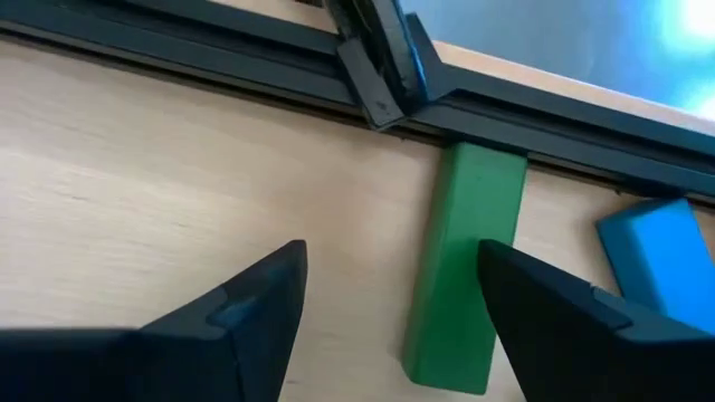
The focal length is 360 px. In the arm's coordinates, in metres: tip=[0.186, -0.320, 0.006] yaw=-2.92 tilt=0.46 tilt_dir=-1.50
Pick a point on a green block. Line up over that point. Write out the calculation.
Green block: pixel (460, 265)
Spot straight below the gripper: (384, 257)
Error right in the picture ~ 0.021 m
Error up in the picture ~ -0.002 m
Picture right, in the arm's axes = (cos(yaw), sin(yaw)) = (cos(-2.92), sin(-2.92)) = (-0.976, -0.220)
Picture up, in the arm's axes = (-sin(yaw), cos(yaw)) = (0.220, -0.976)
Move = error right * picture right + error up * picture up = 0.021 * (-0.976, -0.220) + (-0.002) * (0.220, -0.976) = (-0.021, -0.003) m
Goal = tip + move = (0.186, -0.320) + (-0.021, -0.003) = (0.165, -0.323) m
Distance to move = sqrt((-0.021)**2 + (-0.003)**2) = 0.021 m
Lined up before moving (within 0.02 m)? 0.021 >= 0.02, so no
